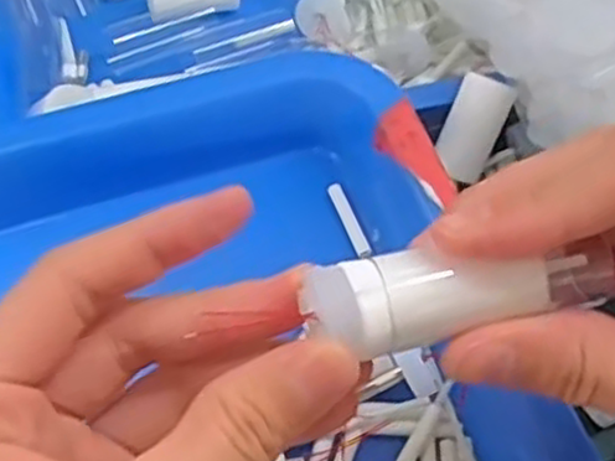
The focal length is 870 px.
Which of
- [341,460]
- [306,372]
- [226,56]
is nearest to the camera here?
[306,372]

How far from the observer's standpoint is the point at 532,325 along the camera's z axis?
0.17m

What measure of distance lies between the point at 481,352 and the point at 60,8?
0.28m

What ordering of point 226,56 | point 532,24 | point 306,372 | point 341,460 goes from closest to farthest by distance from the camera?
point 306,372, point 341,460, point 532,24, point 226,56

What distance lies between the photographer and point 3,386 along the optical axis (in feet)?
0.55

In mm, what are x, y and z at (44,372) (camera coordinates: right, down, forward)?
(-54, 29, 177)

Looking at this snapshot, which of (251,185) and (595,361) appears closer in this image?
(595,361)

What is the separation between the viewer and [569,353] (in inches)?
6.83

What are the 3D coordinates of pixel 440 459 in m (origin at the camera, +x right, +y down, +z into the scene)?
(0.040, 0.069, 0.263)

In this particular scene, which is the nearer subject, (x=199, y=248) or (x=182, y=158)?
(x=199, y=248)

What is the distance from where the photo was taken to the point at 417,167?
0.951ft

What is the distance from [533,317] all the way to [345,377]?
0.04m

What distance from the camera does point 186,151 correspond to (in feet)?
1.10

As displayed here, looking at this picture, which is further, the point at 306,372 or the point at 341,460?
the point at 341,460

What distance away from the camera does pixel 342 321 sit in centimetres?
16.8

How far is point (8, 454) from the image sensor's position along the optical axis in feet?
0.53

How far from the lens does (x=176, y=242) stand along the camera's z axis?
7.13 inches

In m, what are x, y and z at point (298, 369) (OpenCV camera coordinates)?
(-0.002, 0.027, 0.167)

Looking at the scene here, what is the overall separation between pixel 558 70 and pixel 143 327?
7.48 inches

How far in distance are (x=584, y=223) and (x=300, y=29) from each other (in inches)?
9.49

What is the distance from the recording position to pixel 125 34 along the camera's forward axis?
38.9cm

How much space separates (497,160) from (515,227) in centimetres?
20.0

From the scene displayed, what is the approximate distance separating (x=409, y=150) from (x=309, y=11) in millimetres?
112
